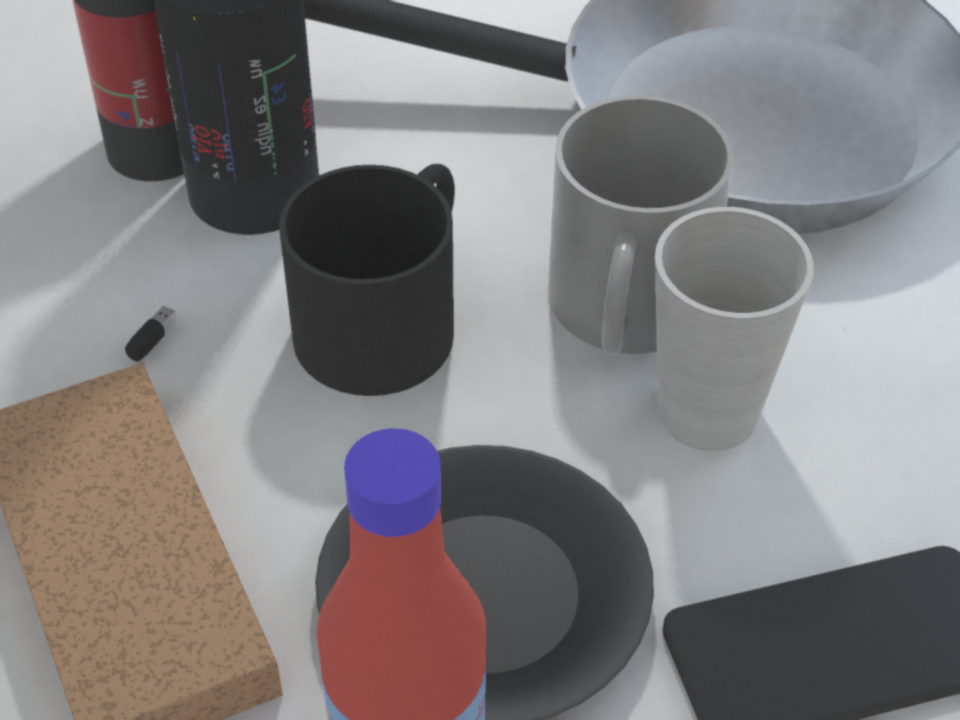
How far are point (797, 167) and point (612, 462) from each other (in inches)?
9.70

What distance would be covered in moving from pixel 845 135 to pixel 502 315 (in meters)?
0.25

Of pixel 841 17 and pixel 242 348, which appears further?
pixel 841 17

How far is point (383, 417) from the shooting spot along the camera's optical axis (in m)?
0.81

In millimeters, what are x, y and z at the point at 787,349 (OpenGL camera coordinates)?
(162, 6, -845)

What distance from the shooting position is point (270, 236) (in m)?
0.90

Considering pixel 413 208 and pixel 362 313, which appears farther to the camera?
pixel 413 208

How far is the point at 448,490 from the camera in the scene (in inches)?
30.25

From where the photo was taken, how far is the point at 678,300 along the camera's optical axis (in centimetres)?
72.1

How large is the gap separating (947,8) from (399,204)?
1.425 feet

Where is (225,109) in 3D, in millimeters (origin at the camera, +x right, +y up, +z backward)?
(-132, 130, -833)

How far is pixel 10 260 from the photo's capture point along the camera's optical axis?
2.906 ft

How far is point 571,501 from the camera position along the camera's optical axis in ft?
2.50

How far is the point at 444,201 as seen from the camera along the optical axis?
2.622ft

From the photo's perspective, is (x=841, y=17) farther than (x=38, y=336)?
Yes

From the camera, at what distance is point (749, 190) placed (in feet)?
3.02

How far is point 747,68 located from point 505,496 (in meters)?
0.37
